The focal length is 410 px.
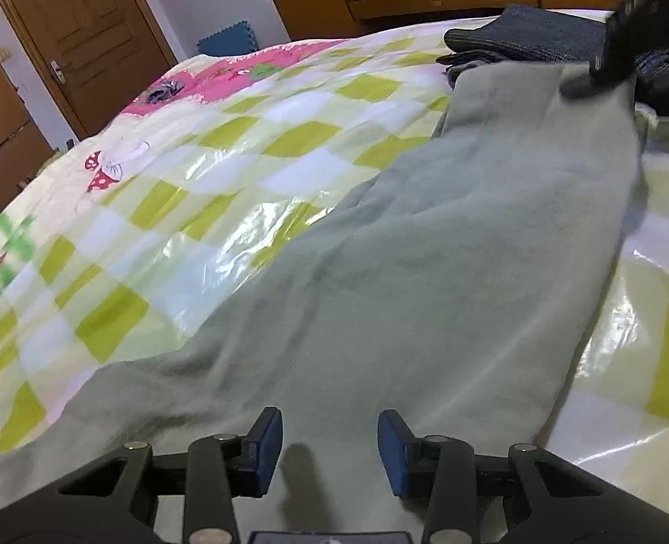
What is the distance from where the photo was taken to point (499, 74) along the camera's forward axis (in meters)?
0.25

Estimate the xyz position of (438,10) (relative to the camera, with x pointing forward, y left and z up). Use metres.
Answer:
(0.959, -0.291, 0.750)

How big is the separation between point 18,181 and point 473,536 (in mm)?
2315

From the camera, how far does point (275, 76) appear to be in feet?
2.04

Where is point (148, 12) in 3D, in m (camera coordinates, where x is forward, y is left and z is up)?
(2.281, 1.300, 1.913)

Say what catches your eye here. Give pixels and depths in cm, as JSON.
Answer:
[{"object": "bed", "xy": [228, 123], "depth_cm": 43.8}, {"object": "pants", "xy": [436, 250], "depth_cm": 18.2}]

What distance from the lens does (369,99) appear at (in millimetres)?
379

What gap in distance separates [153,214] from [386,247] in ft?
0.91

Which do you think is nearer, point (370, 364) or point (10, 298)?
point (370, 364)

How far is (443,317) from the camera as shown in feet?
0.54

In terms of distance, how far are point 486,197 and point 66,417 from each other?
0.25 metres

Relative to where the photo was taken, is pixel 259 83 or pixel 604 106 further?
pixel 259 83

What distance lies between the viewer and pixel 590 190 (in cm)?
17.3

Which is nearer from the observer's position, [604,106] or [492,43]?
[604,106]

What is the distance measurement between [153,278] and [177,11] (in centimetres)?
291.4

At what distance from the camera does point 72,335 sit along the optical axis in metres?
0.27

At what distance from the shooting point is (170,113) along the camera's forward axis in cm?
64.8

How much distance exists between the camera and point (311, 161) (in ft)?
1.01
